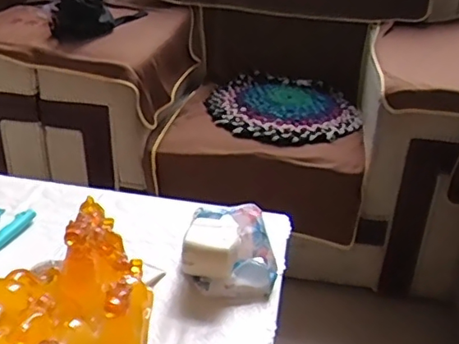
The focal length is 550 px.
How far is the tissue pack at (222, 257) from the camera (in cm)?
71.8
